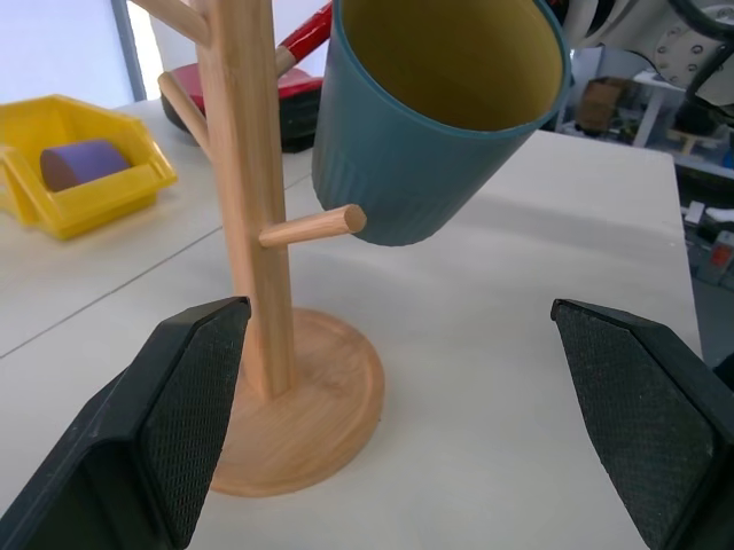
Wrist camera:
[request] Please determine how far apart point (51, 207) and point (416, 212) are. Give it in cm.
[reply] Roughly 33.0 centimeters
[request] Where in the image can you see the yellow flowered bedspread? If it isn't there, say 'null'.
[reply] null
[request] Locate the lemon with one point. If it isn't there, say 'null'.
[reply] null
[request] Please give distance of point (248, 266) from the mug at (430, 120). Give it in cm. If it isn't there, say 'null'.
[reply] Roughly 10.2 centimeters
